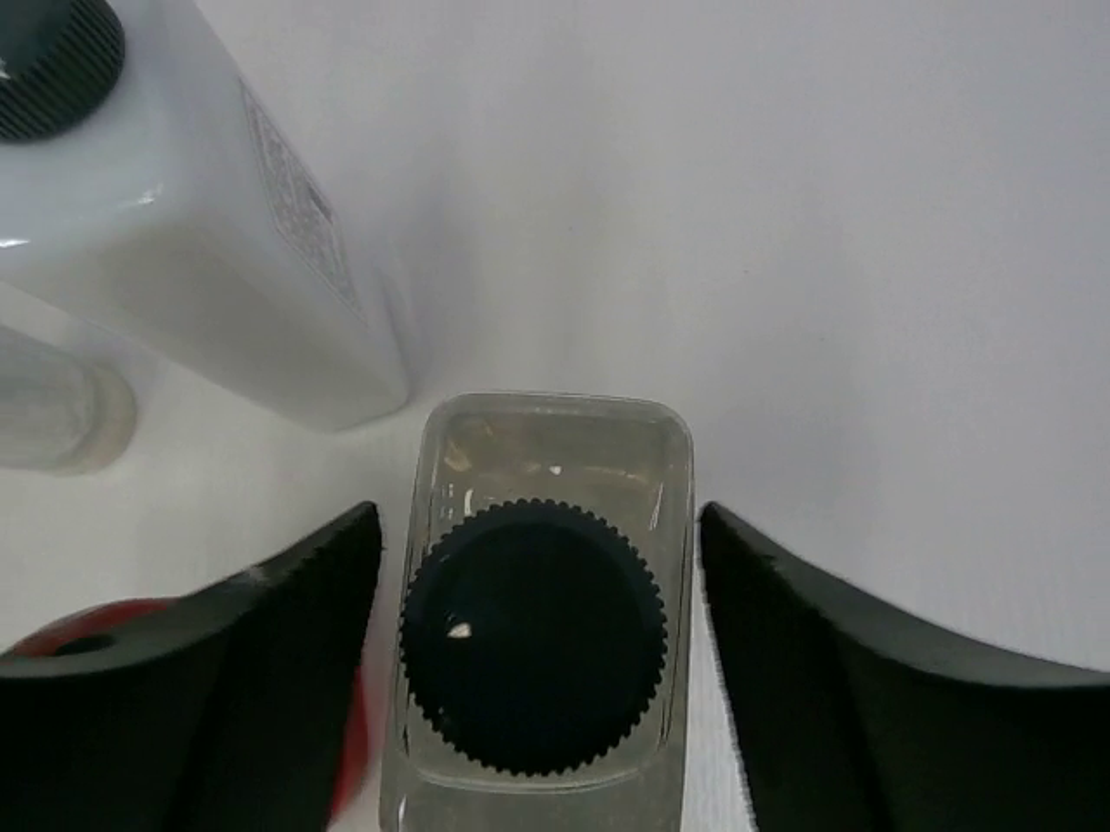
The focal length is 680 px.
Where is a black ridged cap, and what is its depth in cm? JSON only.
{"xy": [533, 623], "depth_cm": 8.7}
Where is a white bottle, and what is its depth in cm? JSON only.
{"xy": [66, 411], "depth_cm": 25.0}
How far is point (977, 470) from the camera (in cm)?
26.3
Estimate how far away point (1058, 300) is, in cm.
27.6
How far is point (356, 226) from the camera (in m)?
0.30
